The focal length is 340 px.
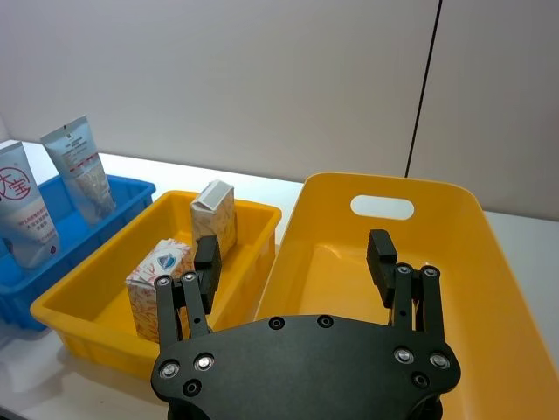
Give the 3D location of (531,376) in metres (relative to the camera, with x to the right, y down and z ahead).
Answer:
(0.182, 0.121, 0.247)

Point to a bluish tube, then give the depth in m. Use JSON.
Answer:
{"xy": [82, 171], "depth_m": 0.465}

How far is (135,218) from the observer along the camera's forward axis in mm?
450

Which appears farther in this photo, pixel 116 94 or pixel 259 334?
pixel 116 94

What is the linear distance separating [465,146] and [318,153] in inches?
9.87

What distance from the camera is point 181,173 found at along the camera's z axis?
71.8cm

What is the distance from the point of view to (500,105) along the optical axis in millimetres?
514

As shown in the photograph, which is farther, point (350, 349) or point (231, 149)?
point (231, 149)

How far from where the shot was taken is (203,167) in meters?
0.751

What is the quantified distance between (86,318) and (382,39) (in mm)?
546

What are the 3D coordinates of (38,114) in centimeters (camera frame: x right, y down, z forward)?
(-57.9, -22.7, 81.3)

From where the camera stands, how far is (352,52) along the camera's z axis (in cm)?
53.9

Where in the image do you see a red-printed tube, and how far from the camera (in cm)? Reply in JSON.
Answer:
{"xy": [26, 214], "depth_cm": 39.6}

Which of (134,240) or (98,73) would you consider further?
(98,73)

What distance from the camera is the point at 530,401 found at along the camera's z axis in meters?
0.244

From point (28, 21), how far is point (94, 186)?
0.470 meters

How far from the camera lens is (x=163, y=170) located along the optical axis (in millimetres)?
734

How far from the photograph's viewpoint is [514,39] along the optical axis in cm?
46.5

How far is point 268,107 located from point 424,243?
0.359m
